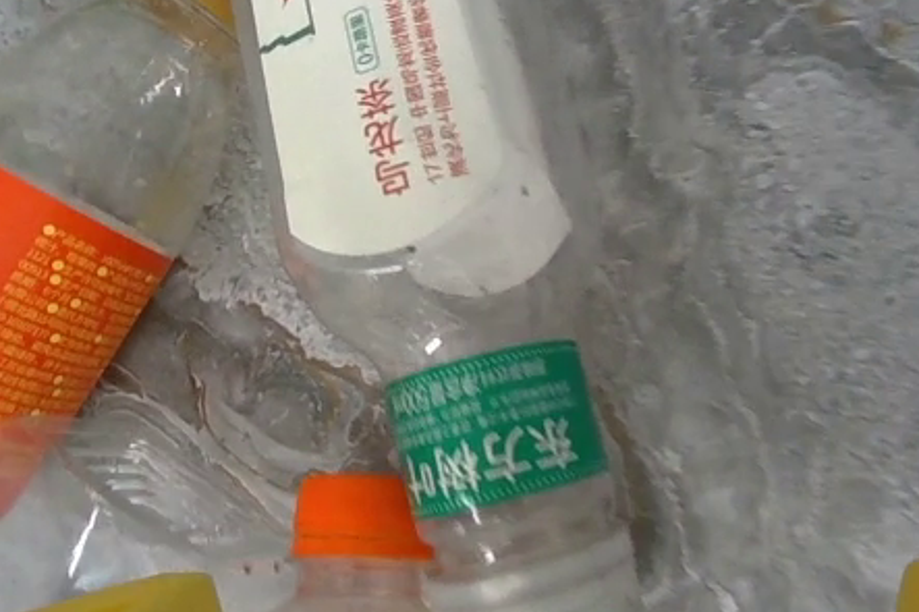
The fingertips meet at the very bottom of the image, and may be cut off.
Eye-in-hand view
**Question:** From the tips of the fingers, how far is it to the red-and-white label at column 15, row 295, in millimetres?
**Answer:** about 148 mm

